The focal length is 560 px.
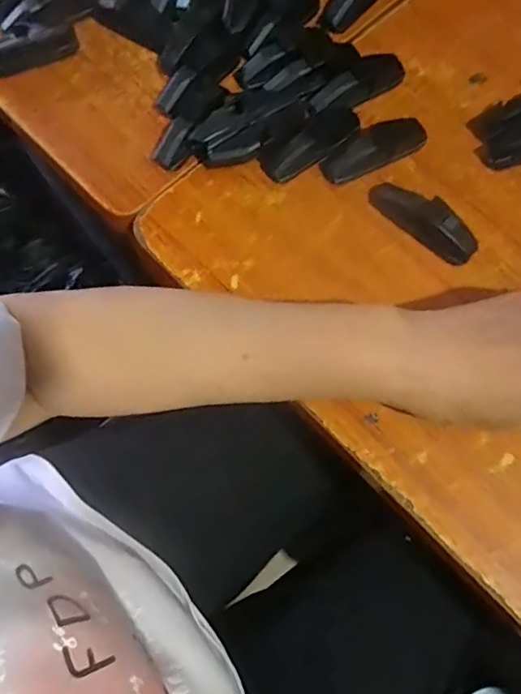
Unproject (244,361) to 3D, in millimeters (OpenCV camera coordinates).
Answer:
(-8, 8, 297)

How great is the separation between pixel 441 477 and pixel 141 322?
0.193 metres

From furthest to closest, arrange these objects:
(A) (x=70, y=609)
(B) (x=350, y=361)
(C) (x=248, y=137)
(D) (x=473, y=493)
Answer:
(C) (x=248, y=137), (D) (x=473, y=493), (B) (x=350, y=361), (A) (x=70, y=609)

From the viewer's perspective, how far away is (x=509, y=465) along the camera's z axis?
1.070 ft

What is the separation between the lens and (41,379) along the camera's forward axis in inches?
11.74

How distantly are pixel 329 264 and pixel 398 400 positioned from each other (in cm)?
11.0

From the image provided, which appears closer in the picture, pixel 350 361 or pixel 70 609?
pixel 70 609

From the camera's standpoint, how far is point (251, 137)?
1.207 ft

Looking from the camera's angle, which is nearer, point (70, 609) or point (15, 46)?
point (70, 609)

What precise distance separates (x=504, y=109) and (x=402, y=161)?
0.268ft

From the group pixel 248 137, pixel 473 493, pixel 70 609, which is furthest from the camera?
pixel 248 137

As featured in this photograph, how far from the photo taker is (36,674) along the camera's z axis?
22.6 centimetres

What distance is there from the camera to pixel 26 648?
226mm

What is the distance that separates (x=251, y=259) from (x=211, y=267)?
1.04 inches

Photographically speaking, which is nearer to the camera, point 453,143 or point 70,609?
point 70,609

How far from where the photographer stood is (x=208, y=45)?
398mm

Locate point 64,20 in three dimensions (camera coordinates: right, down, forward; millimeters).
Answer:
(-145, -242, 414)

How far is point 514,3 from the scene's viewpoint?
435mm

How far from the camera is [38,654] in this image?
0.229 meters

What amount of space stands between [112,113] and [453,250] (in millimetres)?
257

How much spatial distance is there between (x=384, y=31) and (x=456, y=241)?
0.187 metres

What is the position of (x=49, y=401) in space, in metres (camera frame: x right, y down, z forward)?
(-0.116, 0.030, 0.308)

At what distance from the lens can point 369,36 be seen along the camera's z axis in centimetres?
42.2
